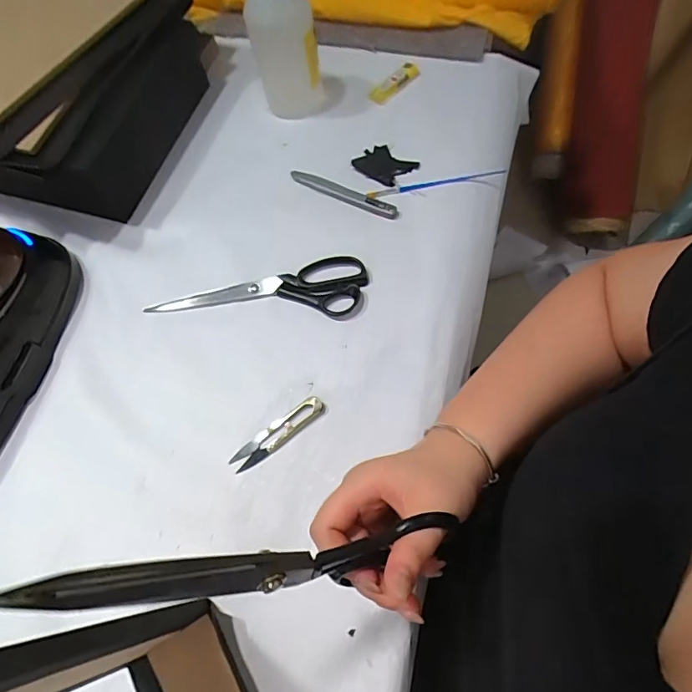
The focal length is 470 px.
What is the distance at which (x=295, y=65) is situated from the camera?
560 millimetres

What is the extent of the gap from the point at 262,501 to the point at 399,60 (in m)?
0.60

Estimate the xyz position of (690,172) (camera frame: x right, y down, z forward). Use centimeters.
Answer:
(110.2, -55.5, 149.8)

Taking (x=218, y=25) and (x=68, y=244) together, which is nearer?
(x=68, y=244)

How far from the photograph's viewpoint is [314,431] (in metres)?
0.45

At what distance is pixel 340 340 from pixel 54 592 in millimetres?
347

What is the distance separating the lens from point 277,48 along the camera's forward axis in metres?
0.56

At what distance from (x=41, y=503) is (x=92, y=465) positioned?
0.05m

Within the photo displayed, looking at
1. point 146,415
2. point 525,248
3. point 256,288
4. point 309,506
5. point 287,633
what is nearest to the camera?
point 287,633

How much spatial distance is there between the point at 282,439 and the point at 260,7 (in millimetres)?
480

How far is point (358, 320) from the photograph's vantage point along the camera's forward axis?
0.50m

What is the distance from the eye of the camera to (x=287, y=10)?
0.51 meters

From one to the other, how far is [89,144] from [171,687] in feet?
1.81

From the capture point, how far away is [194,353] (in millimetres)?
489

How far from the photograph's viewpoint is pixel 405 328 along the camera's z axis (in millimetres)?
502

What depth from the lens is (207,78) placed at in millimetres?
657

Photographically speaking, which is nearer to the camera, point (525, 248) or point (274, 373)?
point (274, 373)

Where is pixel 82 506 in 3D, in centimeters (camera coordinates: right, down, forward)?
(-24.4, 14.8, 43.4)

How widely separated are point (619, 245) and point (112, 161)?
130.1 centimetres

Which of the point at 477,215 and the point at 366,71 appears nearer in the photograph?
the point at 477,215

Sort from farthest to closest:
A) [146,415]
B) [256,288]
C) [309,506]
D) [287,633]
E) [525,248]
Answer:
[525,248] > [256,288] > [146,415] > [309,506] > [287,633]

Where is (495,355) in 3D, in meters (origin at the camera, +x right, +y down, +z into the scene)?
(0.128, 0.008, 0.402)

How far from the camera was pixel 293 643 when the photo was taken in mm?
380
